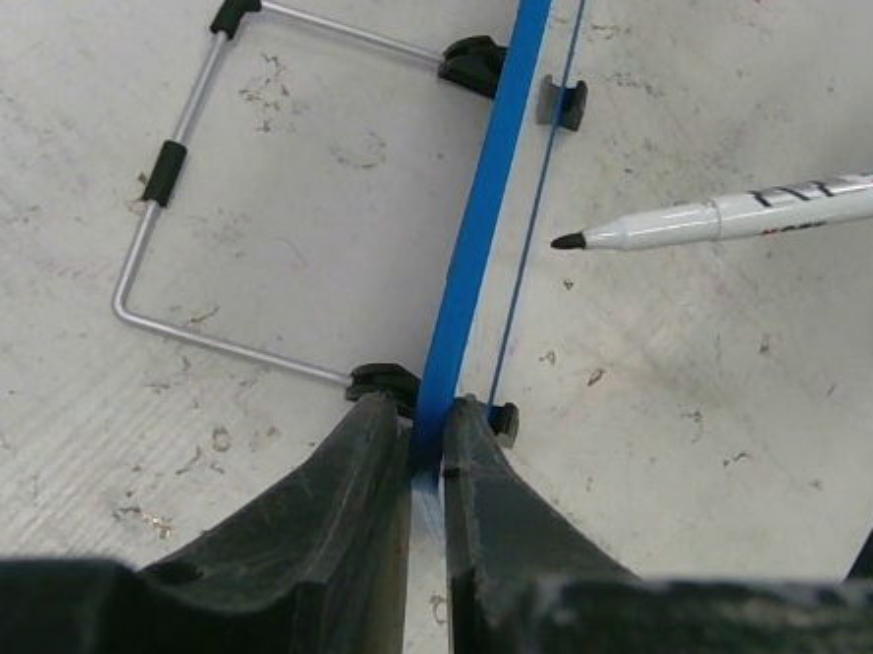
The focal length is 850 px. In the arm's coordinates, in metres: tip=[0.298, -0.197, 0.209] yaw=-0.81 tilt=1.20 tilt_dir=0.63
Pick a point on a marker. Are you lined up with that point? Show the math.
Marker: at (807, 205)
Spot straight below the gripper: (276, 503)
Error right in the picture ≈ 0.082 m
Error up in the picture ≈ 0.049 m
Picture right, in the arm's axes = (cos(yaw), sin(yaw)) = (cos(-0.81), sin(-0.81)) = (0.689, -0.724)
Picture up, in the arm's axes = (-sin(yaw), cos(yaw)) = (0.724, 0.689)
Move = error right × picture right + error up × picture up = 0.082 × (0.689, -0.724) + 0.049 × (0.724, 0.689) = (0.092, -0.026) m
New position = tip + move = (0.298, -0.197) + (0.092, -0.026) = (0.390, -0.223) m
Length of the move = √(0.092² + (-0.026)²) = 0.096 m
Lined up (within 0.02 m)? 0.096 ≥ 0.02, so no
